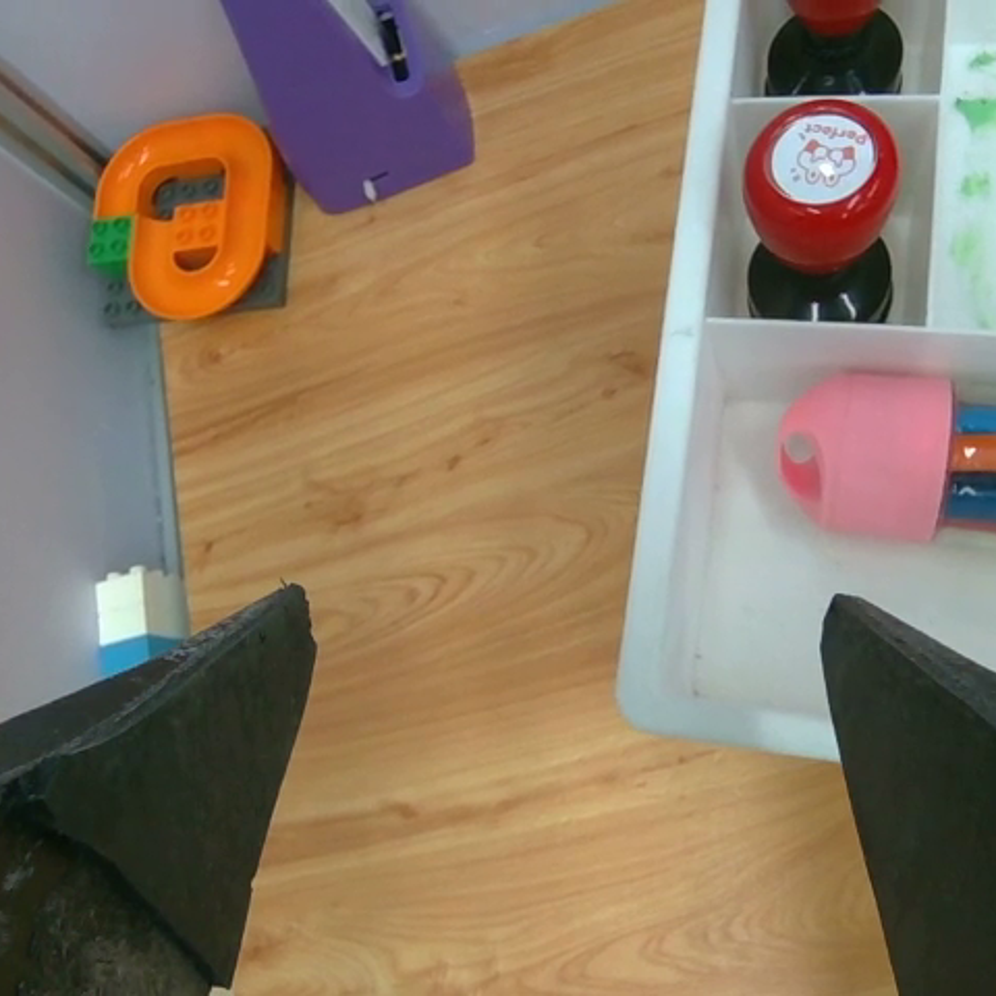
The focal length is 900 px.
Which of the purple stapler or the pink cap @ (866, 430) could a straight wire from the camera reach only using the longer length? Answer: The purple stapler.
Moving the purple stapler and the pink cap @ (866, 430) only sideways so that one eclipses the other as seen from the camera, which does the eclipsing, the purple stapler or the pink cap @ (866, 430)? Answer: The pink cap.
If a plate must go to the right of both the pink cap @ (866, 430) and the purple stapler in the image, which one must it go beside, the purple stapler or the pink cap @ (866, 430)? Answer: The pink cap.
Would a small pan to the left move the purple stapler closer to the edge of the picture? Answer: No.
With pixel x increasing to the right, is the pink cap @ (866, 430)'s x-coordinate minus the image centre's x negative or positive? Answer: Positive.
